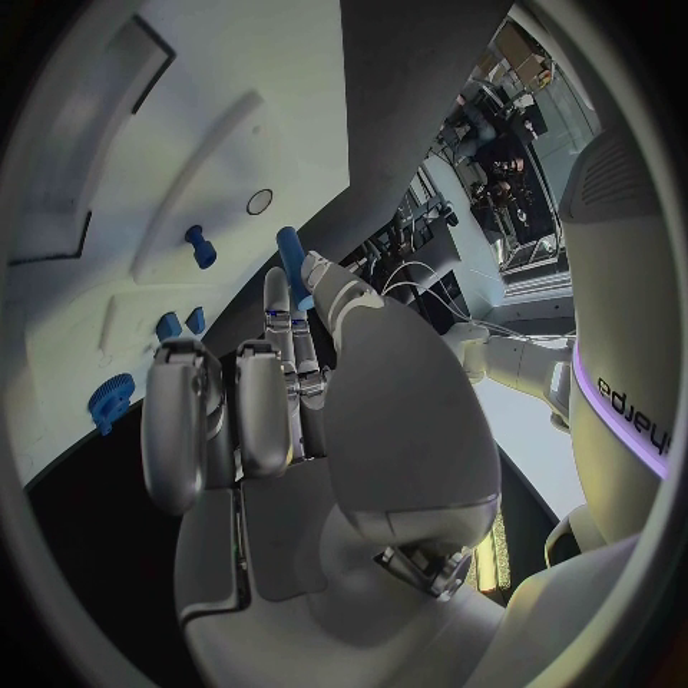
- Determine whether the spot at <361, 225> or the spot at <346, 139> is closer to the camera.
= spot at <346, 139>
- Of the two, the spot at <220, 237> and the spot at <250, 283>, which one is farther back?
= spot at <250, 283>
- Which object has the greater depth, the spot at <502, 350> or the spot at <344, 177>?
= spot at <502, 350>
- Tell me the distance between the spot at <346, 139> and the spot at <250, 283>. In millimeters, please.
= 187
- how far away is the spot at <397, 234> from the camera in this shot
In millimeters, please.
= 677
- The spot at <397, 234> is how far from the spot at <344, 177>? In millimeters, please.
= 571
